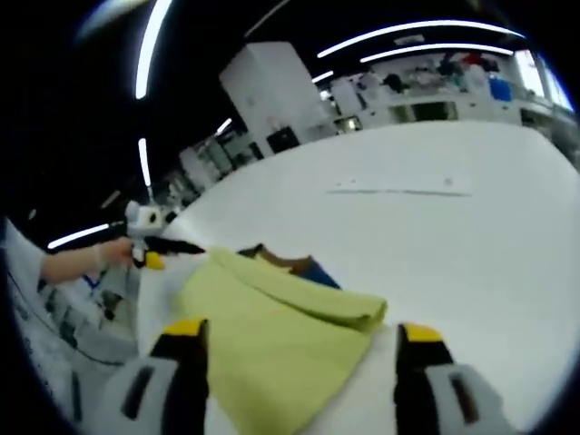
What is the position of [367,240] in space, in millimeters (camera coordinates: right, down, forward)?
(103, 29, 238)

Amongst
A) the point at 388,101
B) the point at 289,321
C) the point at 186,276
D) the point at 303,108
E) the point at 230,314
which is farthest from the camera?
the point at 303,108

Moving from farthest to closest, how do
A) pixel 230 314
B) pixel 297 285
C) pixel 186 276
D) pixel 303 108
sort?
pixel 303 108 → pixel 186 276 → pixel 230 314 → pixel 297 285

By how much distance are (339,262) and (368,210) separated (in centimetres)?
11.4

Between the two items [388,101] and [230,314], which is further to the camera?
[388,101]

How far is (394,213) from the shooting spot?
0.252 meters

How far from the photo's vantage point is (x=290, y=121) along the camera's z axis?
8.249 ft

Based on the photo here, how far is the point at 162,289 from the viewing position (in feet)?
1.430

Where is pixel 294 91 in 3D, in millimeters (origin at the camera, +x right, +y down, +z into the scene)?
(45, -1990, 2512)

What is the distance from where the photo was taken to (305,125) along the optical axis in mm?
2664

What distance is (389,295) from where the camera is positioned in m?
0.157

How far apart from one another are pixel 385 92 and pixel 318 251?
2.378 metres

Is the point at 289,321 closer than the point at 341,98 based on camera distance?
Yes

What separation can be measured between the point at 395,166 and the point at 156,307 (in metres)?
0.683

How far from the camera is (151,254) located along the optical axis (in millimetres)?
281

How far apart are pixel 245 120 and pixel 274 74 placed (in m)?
0.992

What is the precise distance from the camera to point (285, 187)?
58.7 centimetres

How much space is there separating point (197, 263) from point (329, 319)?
401 millimetres

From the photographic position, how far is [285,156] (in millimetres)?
1101

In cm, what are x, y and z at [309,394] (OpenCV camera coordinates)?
(1.3, 14.2, 10.3)

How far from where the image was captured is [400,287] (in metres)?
0.157

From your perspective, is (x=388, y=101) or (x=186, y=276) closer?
(x=186, y=276)

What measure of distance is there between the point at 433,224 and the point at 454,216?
0.120 ft
